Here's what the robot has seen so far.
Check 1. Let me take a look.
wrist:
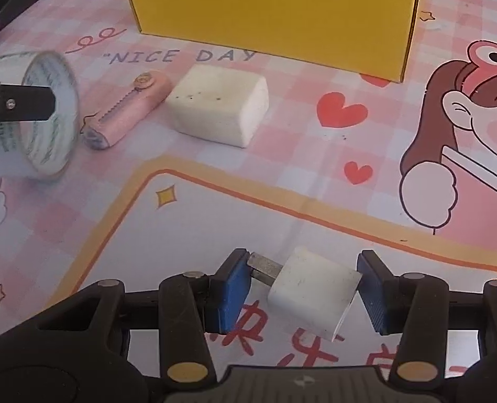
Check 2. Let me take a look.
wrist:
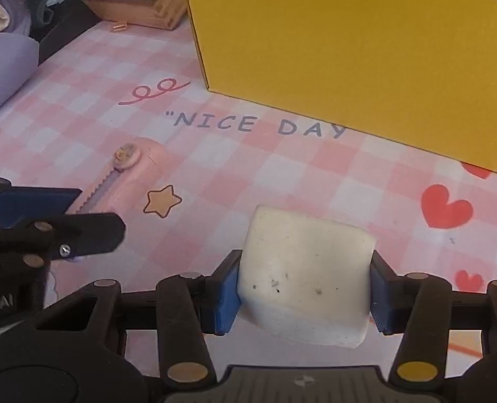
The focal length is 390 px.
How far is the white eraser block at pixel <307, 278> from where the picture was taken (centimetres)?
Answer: About 12.5 cm
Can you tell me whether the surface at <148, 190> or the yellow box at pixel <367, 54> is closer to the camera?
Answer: The yellow box at pixel <367, 54>
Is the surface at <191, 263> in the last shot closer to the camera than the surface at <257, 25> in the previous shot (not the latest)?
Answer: Yes
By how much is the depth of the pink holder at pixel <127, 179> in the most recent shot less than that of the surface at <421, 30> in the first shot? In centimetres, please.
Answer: 10.9 cm
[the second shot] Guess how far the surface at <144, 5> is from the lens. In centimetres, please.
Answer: About 37.0 cm
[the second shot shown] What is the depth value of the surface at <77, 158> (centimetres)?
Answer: About 29.2 cm
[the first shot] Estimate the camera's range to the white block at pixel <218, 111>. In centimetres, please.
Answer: About 22.3 cm
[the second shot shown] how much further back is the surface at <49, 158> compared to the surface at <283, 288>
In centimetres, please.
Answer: About 17.4 cm
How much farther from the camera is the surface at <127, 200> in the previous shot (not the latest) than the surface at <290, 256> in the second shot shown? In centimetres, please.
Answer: 10.1 cm
